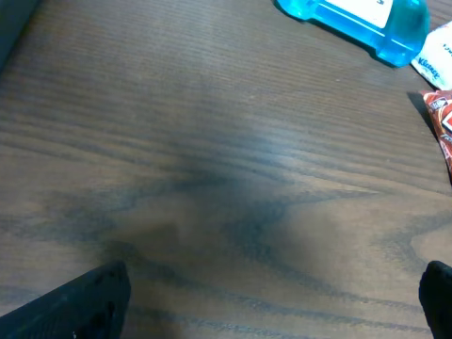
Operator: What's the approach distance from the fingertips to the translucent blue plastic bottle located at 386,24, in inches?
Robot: 8.4 in
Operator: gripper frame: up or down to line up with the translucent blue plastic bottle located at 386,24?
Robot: up
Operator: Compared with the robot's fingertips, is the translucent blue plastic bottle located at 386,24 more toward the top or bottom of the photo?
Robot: top
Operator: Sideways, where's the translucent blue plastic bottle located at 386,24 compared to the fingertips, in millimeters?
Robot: right: 96 mm
